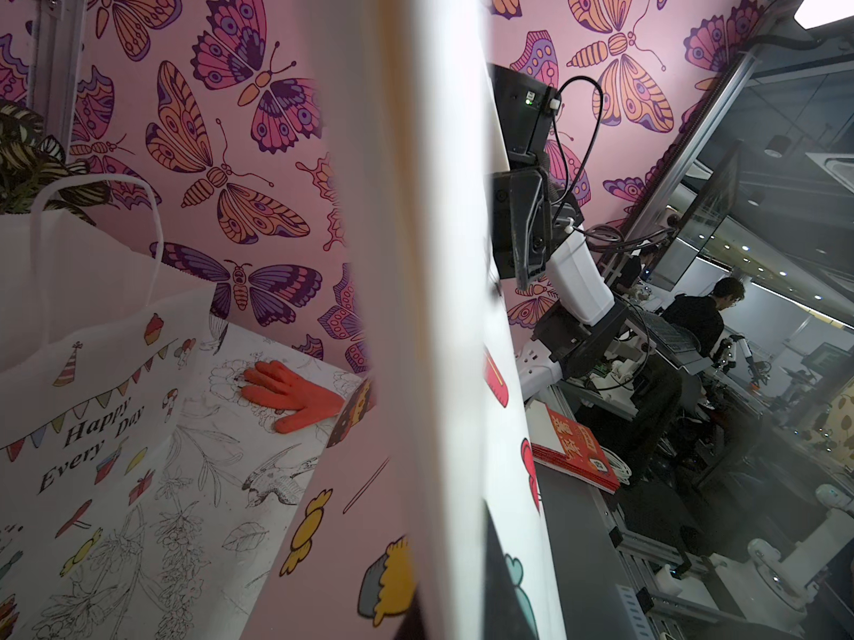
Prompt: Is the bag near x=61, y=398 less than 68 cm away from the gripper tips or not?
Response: Yes.

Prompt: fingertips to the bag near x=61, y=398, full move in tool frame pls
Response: Left 26.8 cm / down 6.7 cm / forward 12.6 cm.

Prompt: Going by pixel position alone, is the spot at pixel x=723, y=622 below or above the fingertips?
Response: Below.

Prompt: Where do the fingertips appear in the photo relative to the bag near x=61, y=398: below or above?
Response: Below.

